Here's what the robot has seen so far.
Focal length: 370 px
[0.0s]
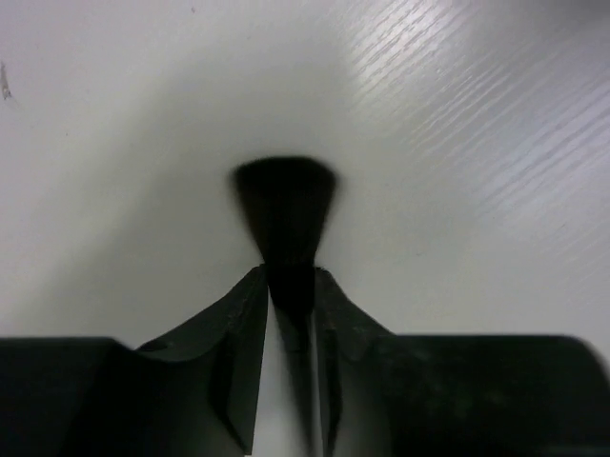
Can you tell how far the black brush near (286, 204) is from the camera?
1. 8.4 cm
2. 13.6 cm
2.
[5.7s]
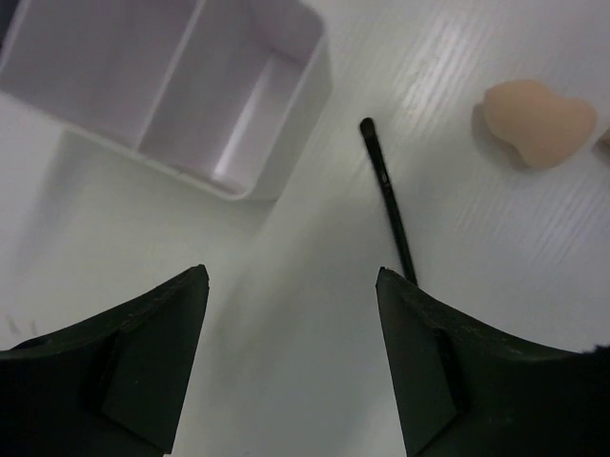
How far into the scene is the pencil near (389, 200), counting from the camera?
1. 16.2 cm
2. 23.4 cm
2.
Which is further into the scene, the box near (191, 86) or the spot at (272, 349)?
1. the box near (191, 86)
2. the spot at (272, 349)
2.
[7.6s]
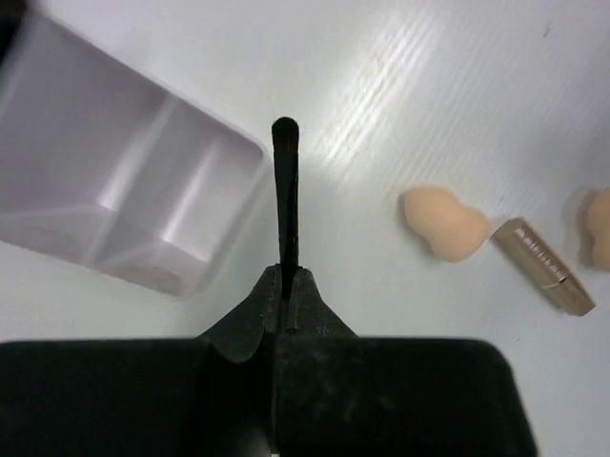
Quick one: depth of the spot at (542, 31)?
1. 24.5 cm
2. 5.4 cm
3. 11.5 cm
1.
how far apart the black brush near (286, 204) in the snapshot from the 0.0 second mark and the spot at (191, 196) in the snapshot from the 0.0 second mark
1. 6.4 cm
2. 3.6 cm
2.
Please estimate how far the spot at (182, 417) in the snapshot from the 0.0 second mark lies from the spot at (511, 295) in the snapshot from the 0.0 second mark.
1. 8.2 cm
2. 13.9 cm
2.
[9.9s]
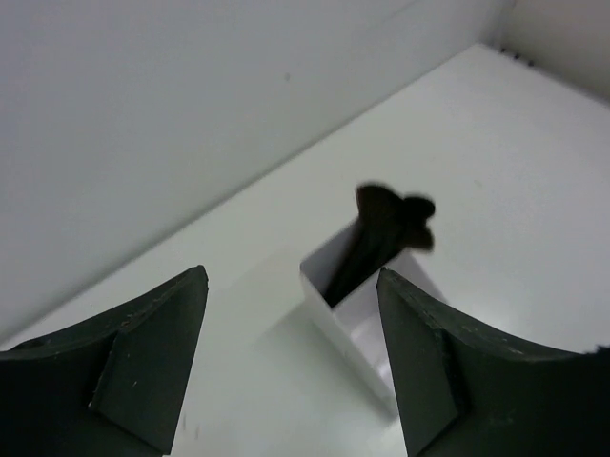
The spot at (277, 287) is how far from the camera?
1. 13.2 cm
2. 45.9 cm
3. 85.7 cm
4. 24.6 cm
2.
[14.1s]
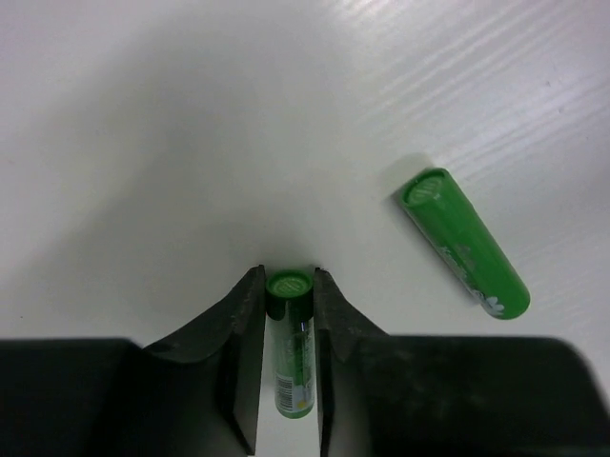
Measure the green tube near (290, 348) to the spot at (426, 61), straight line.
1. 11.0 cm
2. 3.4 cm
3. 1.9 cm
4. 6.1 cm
1.
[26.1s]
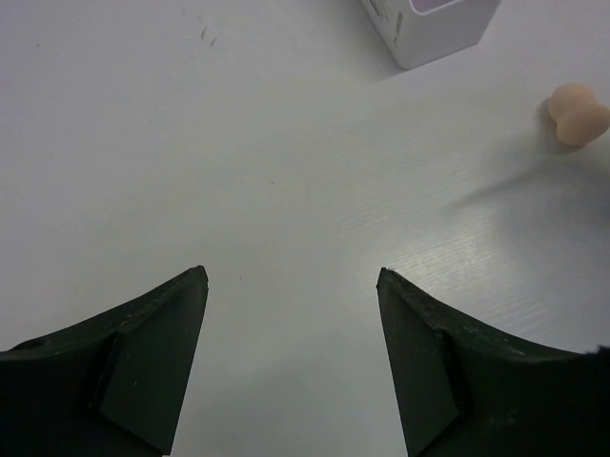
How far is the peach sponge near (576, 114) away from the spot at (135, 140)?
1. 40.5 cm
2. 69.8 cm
1.
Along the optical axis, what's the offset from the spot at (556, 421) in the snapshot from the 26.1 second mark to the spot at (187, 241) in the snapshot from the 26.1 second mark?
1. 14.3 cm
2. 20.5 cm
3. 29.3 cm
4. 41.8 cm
3.
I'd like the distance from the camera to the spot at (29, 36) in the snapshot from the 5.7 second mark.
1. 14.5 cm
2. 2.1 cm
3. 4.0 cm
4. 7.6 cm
1.
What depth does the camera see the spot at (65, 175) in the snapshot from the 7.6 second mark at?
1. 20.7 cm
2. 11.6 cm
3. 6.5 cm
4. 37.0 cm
1.
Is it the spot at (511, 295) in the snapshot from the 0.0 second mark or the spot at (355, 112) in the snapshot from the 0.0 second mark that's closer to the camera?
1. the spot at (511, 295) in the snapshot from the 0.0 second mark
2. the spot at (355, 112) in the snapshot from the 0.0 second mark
2.
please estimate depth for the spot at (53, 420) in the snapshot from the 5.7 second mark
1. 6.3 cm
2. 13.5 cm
1.
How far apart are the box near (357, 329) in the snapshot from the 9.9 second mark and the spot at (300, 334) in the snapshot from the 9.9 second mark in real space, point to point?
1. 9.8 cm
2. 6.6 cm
2.
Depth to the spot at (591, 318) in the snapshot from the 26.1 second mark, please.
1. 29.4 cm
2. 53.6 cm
1.
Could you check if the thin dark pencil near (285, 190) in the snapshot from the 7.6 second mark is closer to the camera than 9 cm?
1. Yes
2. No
2.
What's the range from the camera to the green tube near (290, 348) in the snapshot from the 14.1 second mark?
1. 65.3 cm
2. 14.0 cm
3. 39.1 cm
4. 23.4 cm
2.
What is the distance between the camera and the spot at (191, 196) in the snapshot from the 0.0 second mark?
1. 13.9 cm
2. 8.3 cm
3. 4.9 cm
1.
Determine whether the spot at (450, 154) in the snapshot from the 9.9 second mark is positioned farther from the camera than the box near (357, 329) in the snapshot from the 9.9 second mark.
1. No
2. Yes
2.
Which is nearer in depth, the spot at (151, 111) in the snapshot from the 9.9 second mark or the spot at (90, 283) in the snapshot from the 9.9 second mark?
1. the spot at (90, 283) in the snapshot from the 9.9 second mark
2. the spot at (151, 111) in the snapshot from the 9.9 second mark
2.
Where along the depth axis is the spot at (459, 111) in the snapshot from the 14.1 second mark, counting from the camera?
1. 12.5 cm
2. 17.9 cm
1.
